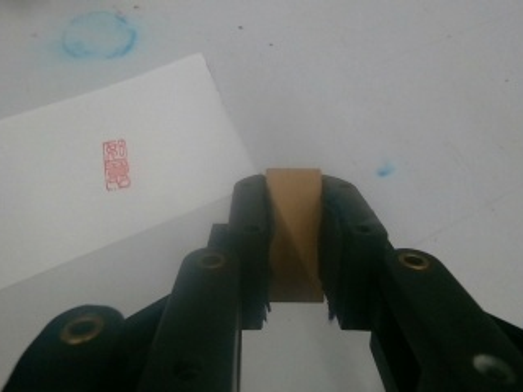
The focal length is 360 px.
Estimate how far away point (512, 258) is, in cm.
19.9
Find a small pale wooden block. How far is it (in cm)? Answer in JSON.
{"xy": [293, 183], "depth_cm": 9.7}
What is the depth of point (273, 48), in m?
0.25
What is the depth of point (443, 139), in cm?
22.9
